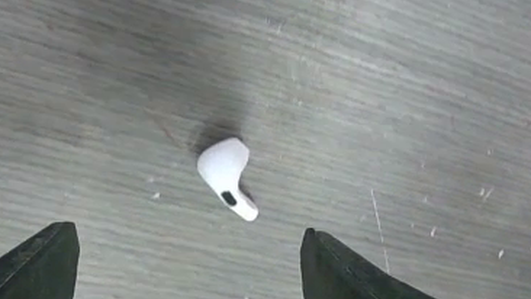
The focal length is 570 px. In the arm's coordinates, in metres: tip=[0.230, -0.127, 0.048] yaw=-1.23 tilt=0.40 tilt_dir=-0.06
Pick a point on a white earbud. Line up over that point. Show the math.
White earbud: at (221, 163)
Where the gripper would land: (168, 170)
Gap right in the picture ≈ 0.014 m
Gap up in the picture ≈ 0.007 m
Picture right, in the arm's axes = (cos(yaw), sin(yaw)) = (cos(-1.23), sin(-1.23)) = (0.334, -0.942)
Picture up, in the arm's axes = (-sin(yaw), cos(yaw)) = (0.942, 0.334)
Move = gap right * picture right + gap up * picture up = 0.014 * (0.334, -0.942) + 0.007 * (0.942, 0.334) = (0.011, -0.011) m
Target = tip + move = (0.230, -0.127) + (0.011, -0.011) = (0.241, -0.138) m
Length of the move = sqrt(0.011^2 + (-0.011)^2) = 0.016 m
Lined up before moving (within 0.02 m)? 0.016 < 0.02, so yes
